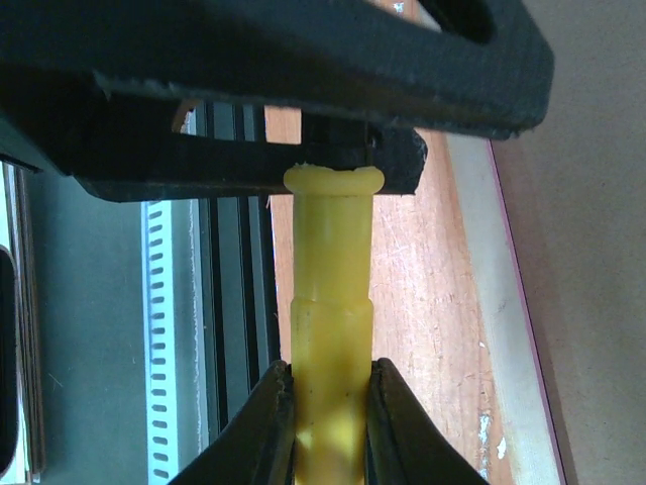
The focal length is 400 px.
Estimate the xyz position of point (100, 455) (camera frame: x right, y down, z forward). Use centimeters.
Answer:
(-18.6, 18.0, 32.7)

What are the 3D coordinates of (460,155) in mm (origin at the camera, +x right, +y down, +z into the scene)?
(58, -36, 166)

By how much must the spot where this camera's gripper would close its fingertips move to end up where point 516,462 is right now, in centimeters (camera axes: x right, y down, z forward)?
(6.8, 4.7, 4.4)

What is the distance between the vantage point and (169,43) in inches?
1.66

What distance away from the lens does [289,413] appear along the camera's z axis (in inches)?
3.09

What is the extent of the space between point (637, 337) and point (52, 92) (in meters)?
0.18

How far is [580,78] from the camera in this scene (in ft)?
0.48

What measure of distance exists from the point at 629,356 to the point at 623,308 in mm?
16

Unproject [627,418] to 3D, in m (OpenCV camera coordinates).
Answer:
(0.105, 0.061, 0.135)

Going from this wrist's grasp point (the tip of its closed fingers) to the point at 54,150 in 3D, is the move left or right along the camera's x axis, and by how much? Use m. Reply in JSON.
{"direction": "left", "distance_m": 0.052}

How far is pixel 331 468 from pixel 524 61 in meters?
0.08

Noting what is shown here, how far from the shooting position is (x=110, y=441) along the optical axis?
0.32m

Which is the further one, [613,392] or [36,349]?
[36,349]

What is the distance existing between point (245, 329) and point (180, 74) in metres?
0.21

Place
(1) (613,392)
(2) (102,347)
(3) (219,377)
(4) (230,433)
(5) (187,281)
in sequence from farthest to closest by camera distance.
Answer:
1. (2) (102,347)
2. (5) (187,281)
3. (3) (219,377)
4. (1) (613,392)
5. (4) (230,433)

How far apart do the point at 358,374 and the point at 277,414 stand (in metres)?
0.02

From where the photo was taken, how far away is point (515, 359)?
14.4 centimetres

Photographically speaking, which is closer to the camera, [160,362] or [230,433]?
[230,433]

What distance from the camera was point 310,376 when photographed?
79 millimetres

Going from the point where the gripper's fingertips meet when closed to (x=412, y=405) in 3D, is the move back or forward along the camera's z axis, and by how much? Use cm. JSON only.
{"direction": "back", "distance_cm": 2.7}

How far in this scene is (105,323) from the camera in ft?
1.11

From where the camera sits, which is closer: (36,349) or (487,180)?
(487,180)

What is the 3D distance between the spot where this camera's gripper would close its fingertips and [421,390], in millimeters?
100

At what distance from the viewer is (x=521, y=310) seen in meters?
0.14

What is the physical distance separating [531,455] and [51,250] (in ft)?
1.50

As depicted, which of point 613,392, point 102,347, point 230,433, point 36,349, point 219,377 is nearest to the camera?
point 230,433

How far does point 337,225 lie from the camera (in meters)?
0.07
